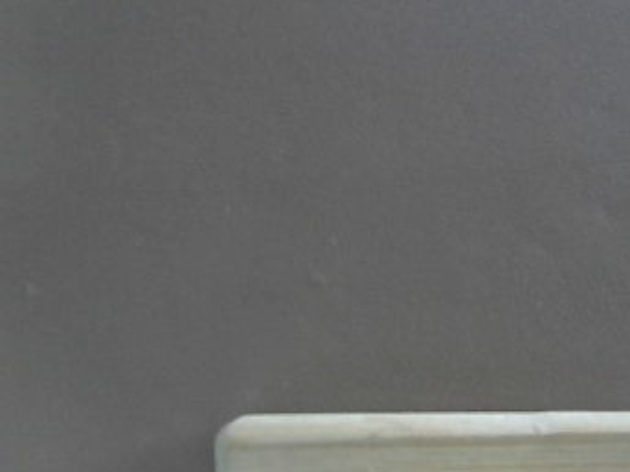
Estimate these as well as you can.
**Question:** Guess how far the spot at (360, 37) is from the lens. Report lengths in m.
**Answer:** Approx. 0.197 meters

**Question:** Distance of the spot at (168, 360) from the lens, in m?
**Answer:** Approx. 0.198 meters

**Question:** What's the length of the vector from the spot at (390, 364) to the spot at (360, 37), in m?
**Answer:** Approx. 0.076 meters

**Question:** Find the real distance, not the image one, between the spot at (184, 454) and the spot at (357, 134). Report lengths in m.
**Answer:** Approx. 0.081 meters

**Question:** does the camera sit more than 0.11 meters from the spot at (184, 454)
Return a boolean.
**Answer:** True

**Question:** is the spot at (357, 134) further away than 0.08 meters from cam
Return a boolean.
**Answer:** True

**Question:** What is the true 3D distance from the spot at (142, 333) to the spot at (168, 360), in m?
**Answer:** Approx. 0.009 meters

